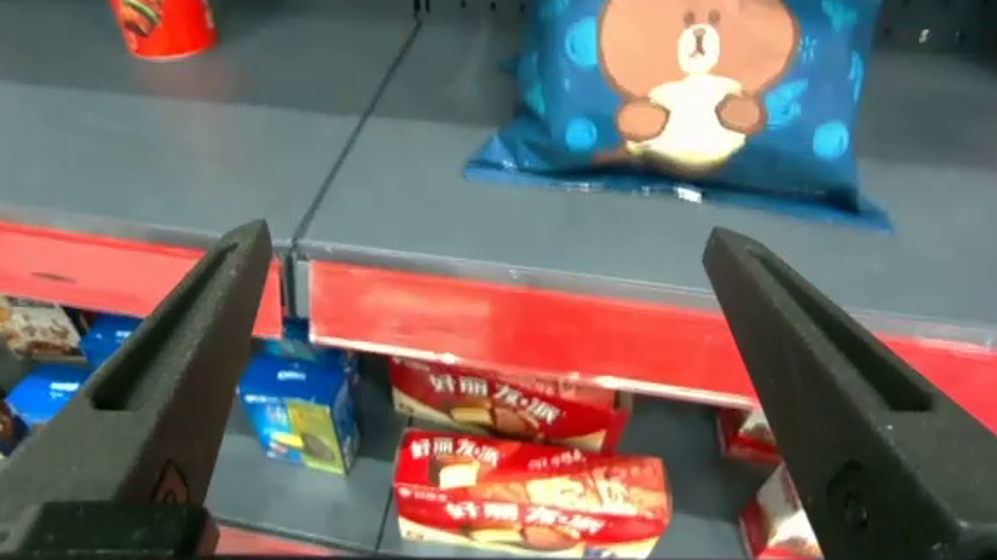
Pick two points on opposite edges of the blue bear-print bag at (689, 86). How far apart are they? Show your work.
Actual size ≈ 15.7 cm
Edges: (519, 86), (860, 86)
Size in the image = 860 - 519 = 341 px
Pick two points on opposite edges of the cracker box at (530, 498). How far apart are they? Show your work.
Actual size ≈ 23.4 cm
Edges: (393, 482), (670, 516)
Size in the image = sqrt((670 - 393)^2 + (516 - 482)^2) = 279 px
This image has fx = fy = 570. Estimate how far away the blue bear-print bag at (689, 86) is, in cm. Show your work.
Depth = focal length * actual size / size in the image = 570 * 15.7 / 341 = 26.2 cm
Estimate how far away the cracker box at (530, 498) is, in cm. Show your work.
Depth = focal length * actual size / size in the image = 570 * 23.4 / 279 = 47.8 cm
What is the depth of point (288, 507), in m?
0.578
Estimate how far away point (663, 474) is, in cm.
48.9
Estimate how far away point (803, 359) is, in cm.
9.0
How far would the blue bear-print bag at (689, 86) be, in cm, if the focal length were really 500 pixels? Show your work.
Depth = focal length * actual size / size in the image = 500 * 15.7 / 341 = 23.0 cm
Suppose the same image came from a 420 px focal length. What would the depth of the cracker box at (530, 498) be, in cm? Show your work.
Depth = focal length * actual size / size in the image = 420 * 23.4 / 279 = 35.2 cm
